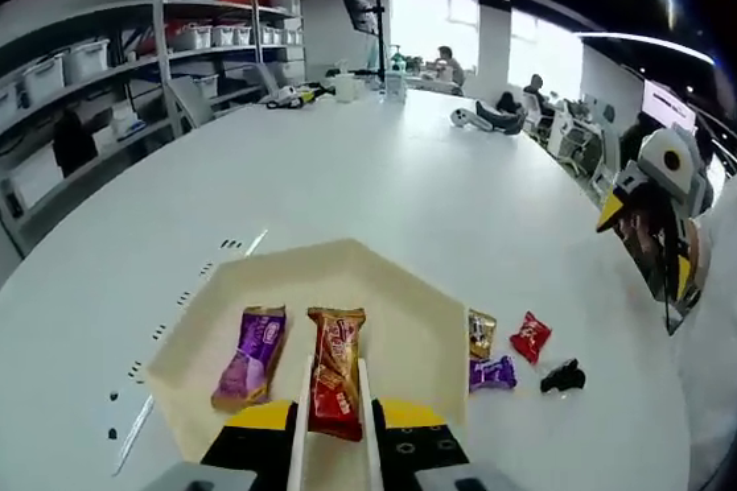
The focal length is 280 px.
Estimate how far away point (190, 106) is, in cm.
112.5
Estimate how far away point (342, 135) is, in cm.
56.5
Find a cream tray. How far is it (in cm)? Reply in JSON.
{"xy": [414, 308], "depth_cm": 19.9}
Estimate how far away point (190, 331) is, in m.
0.180
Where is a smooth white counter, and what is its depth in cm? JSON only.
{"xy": [407, 173], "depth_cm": 40.5}
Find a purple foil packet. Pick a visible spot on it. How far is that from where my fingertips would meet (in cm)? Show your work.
Where the fingertips would meet: pixel (328, 384), depth ≈ 12.4 cm
Purple foil packet: pixel (250, 355), depth ≈ 16.5 cm
Ahead = object depth - fingertip depth = 16.5 - 12.4 = 4.1 cm
Right of the fingertips ≈ -5.0 cm
Down from the fingertips ≈ -0.1 cm
Total distance = √(ahead² + right² + down²) = √(4.1² + (-5.0)² + (-0.1)²) = 6.5 cm
